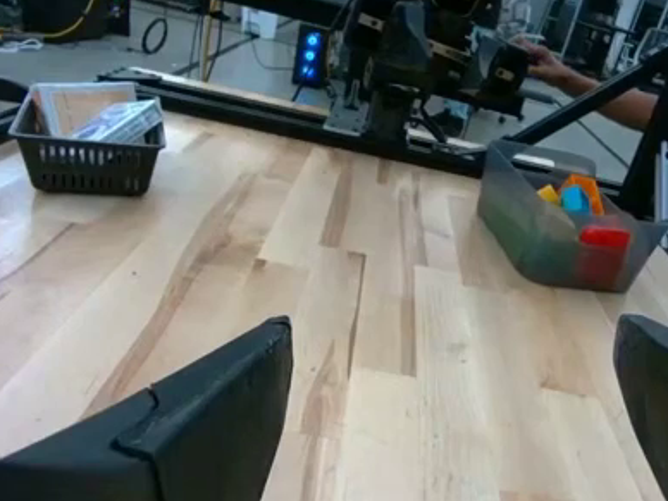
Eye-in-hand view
Could you figure out which of pixel 534,481 and pixel 114,216 is farther away? Answer: Pixel 114,216
Could you tell me how far apart pixel 260,111 and pixel 138,9 really are? Give it in centimetres. Answer: 526.2 cm
What is the depth value of pixel 260,111? Give it in centimetres. Answer: 77.5 cm
Which is farther away in this picture, pixel 138,9 or pixel 494,353? Answer: Pixel 138,9
Of pixel 470,393 and pixel 283,472, is the latter farther from the camera? Reply YES or NO. Answer: NO
What distance is there between pixel 283,472 and pixel 114,216? Give it in centimetres. Answer: 28.9 cm
Please compute the straight-line distance between pixel 494,353 and pixel 534,481. Give it in centimetres. Answer: 11.2 cm
